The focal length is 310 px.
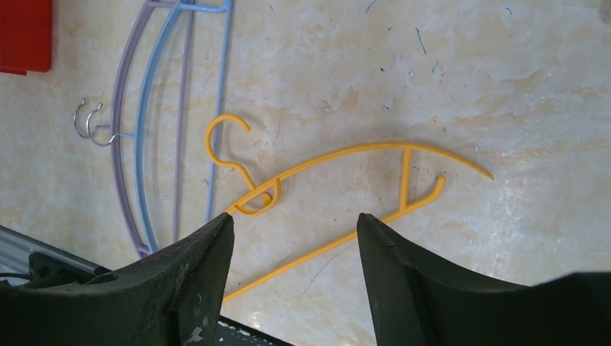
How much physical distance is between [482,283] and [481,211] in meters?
0.23

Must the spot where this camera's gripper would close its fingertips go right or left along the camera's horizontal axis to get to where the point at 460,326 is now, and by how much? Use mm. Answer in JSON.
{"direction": "right", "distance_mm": 32}

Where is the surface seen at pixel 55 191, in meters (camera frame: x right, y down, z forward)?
(-0.397, 0.026, 0.488)

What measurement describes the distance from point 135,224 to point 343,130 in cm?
32.0

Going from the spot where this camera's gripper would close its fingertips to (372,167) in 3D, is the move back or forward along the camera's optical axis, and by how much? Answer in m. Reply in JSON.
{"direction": "forward", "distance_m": 0.147}

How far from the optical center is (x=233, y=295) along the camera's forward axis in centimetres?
37.2

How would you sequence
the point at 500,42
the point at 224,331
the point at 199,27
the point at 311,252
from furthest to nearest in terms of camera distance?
the point at 224,331 > the point at 199,27 > the point at 311,252 > the point at 500,42

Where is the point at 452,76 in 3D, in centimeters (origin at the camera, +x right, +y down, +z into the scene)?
(12.3, -8.3, 26.1)

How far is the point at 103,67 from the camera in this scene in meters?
0.41

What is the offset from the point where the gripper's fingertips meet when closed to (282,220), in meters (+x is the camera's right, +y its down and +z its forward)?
(-0.022, 0.029, 0.191)

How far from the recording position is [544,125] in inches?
9.49

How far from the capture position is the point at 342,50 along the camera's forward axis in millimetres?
293

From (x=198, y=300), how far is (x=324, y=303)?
0.854 ft

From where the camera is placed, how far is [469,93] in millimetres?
258

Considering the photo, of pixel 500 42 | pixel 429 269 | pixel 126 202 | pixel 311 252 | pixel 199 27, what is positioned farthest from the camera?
pixel 126 202

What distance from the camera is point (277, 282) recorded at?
1.153 feet

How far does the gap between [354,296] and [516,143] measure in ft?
0.67

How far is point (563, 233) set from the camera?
244mm

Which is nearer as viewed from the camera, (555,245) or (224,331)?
(555,245)

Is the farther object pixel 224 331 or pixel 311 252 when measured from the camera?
pixel 224 331

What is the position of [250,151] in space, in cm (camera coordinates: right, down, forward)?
(-6.1, -2.6, 34.4)

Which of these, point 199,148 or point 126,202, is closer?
point 199,148

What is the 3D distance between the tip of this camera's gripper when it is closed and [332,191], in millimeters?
167

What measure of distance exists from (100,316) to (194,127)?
0.34m

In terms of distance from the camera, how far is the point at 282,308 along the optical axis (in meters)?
0.35

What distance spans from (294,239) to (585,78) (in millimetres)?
283

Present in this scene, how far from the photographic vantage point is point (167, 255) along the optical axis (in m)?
0.09
